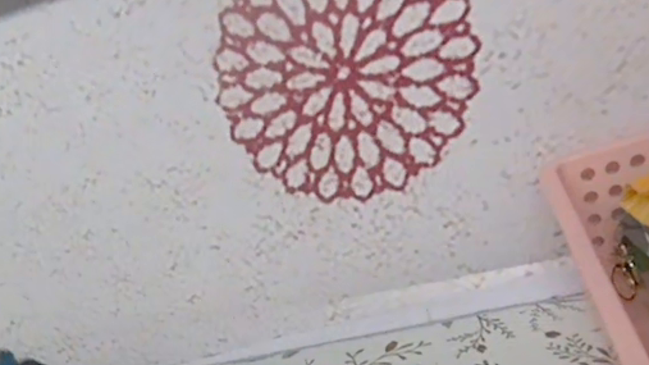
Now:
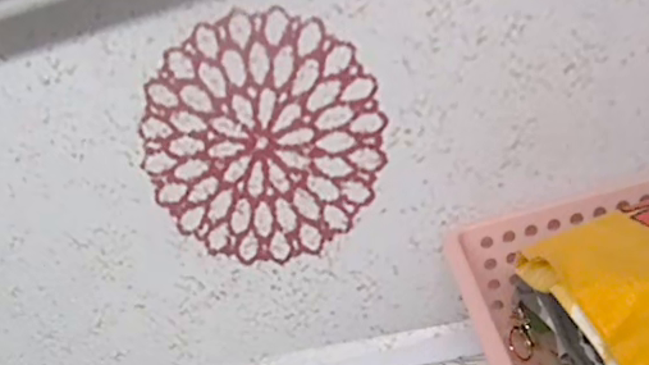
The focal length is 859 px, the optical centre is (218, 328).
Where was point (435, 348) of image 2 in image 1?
[528, 288]
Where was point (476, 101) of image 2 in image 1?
[580, 20]
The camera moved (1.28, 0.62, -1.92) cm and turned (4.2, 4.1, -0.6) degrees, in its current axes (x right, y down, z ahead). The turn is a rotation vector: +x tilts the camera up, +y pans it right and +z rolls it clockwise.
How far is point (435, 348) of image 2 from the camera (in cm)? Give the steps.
Match in image 1: (528, 288)
Lens distortion: small
With the camera's turn undone = (528, 288) rotated by (-4.2, -4.1, 0.6) degrees = (460, 354)
Parallax in x = 460 - 435 = 25 px
Pixels from centre = 460 - 218 = 242 px
Depth = (focal length · move right - pixels from centre · move ahead) / parallax = (859 · 1.28 - 242 · (-1.92)) / 25 = (1099.52 - (-464.64)) / 25 = 1564.16 / 25 = 62.6 cm
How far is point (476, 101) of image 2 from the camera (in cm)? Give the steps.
Match in image 1: (580, 20)
Lens distortion: small, but non-square pixels can throw off triangulation
Depth ≈ 56.5 cm
